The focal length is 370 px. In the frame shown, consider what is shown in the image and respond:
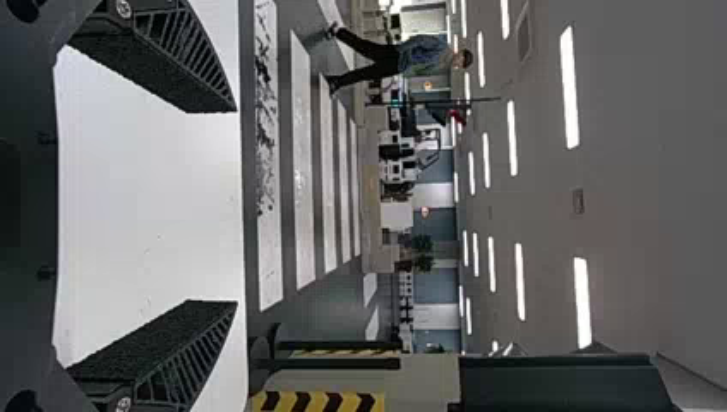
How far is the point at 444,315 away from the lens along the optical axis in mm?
11281

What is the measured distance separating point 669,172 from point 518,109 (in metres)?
3.651

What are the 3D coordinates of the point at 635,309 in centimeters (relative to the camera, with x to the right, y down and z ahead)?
(208.4, 82.7, 289.2)

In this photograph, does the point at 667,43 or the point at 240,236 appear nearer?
the point at 240,236

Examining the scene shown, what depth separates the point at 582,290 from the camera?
376.2cm

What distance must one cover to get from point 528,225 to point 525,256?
53.0 cm

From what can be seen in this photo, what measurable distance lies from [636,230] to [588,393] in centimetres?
202.0

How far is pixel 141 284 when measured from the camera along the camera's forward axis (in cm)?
37.9

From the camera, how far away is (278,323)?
2679 millimetres

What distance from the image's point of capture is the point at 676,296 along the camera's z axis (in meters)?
2.424

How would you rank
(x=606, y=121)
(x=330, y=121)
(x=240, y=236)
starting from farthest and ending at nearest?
(x=330, y=121)
(x=606, y=121)
(x=240, y=236)

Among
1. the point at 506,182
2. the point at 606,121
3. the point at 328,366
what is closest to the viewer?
the point at 328,366

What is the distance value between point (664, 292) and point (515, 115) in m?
4.120

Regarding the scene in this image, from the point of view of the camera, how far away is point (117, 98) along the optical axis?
1.176 feet

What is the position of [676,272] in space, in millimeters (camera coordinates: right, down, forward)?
(2013, 444, 2419)

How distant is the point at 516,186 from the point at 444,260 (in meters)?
5.572

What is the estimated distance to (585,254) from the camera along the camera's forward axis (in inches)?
146.36

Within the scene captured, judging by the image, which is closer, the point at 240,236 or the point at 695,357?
the point at 240,236

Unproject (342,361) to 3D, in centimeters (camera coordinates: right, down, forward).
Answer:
(-16.0, 91.8, 217.2)

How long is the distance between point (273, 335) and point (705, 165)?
9.520 feet

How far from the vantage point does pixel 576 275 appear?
3871 mm

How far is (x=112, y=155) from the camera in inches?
13.73

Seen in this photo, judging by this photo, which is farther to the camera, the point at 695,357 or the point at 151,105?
the point at 695,357
